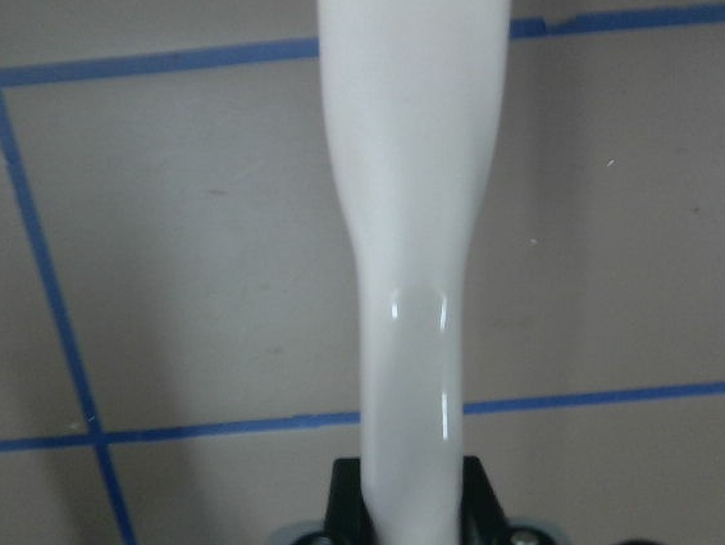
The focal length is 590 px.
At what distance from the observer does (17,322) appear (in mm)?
371

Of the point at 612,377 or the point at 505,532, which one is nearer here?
the point at 505,532

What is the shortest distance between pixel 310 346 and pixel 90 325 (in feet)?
0.454

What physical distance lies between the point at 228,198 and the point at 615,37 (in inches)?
8.89

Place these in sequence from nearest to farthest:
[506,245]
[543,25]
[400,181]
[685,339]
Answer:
[400,181] → [543,25] → [506,245] → [685,339]

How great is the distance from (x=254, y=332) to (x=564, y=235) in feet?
0.656

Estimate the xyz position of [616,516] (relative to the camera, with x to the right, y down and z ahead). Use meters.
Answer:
(0.193, 0.185, 0.445)

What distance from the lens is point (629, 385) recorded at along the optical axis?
39.6 centimetres

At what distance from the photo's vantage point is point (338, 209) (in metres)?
0.344

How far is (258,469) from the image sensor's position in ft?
1.381

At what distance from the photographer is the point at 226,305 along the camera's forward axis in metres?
0.368

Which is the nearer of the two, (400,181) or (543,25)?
(400,181)

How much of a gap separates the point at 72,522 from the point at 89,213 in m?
0.247

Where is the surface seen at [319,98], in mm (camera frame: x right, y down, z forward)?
(-23, -93, 318)

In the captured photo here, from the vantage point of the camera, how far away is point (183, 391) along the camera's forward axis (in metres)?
0.393

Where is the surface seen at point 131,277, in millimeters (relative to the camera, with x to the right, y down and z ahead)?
(-140, 3, 360)

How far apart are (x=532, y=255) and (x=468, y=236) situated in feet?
0.747

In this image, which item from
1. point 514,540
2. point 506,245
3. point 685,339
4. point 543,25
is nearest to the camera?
point 514,540

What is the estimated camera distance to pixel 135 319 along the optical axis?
37.1 cm

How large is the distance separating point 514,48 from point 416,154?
20.9 centimetres

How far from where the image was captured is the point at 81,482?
424 millimetres

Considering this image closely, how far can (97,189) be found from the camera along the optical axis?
33.7 cm
